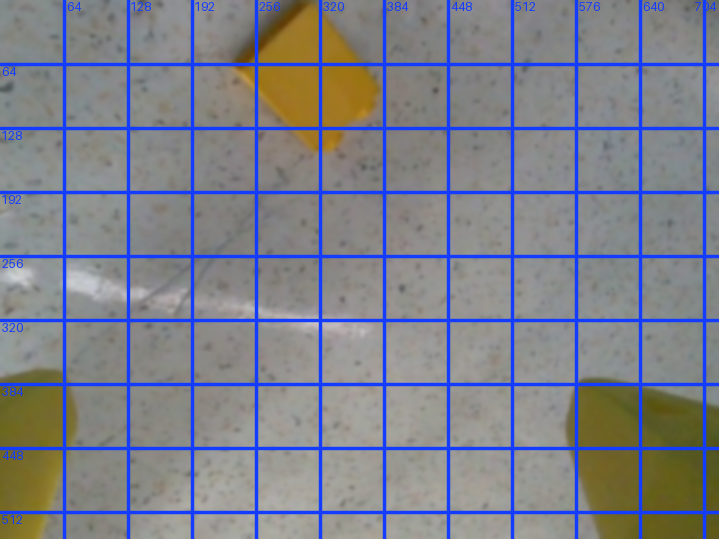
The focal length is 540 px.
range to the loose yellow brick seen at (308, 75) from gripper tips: 0.109 m
